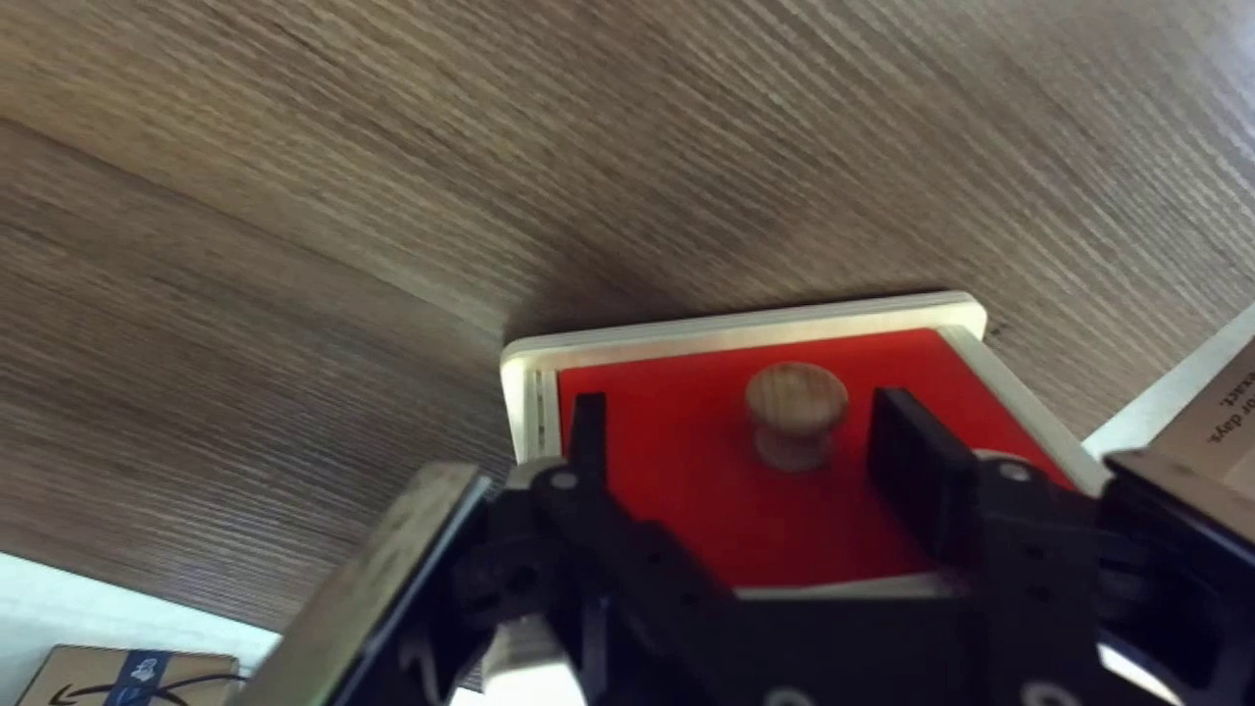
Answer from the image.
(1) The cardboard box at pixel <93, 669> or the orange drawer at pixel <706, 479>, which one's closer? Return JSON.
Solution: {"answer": "orange drawer"}
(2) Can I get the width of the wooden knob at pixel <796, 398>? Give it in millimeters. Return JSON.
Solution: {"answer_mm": 21}
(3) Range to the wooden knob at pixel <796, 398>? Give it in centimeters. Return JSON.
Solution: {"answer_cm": 17.2}
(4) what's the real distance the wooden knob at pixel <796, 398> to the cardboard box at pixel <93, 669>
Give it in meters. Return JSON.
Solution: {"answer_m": 1.289}
